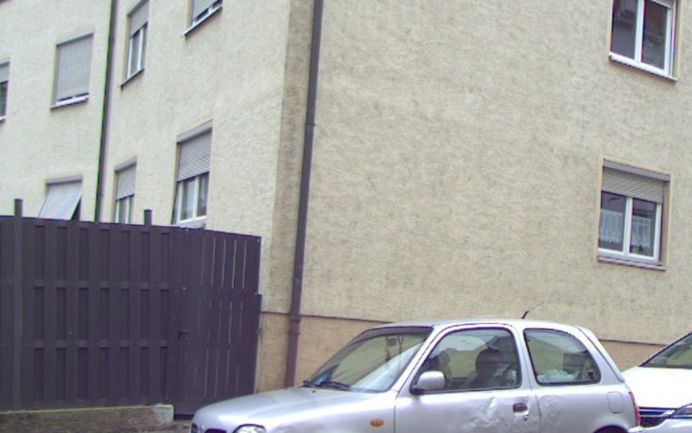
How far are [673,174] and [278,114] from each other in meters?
6.69

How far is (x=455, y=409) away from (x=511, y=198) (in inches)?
233

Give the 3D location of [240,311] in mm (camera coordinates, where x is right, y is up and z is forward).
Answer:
(-1168, -1008, 9046)

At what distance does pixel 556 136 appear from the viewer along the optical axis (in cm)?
1155

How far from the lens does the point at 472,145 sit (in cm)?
1077

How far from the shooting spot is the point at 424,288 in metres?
10.2

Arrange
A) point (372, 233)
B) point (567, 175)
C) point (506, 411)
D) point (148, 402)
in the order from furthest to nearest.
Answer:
point (567, 175), point (372, 233), point (148, 402), point (506, 411)

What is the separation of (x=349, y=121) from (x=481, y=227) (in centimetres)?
232

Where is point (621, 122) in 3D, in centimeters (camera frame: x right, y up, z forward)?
(400, 129, 1218)

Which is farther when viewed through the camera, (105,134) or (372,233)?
(105,134)

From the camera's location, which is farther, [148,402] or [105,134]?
[105,134]

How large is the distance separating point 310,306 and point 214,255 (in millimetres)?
1273

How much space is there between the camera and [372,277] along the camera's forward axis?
984 cm

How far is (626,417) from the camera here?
631cm

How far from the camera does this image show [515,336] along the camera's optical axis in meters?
6.15

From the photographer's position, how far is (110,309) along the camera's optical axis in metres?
8.34

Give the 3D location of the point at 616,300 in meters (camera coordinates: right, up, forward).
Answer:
(3.94, -1.19, 11.99)

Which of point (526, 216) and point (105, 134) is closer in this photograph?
point (526, 216)

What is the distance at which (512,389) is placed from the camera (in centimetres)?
590

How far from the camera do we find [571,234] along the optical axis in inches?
456

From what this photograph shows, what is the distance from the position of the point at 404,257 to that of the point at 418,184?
89cm

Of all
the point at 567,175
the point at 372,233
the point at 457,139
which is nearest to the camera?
the point at 372,233

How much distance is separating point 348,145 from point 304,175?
2.33ft
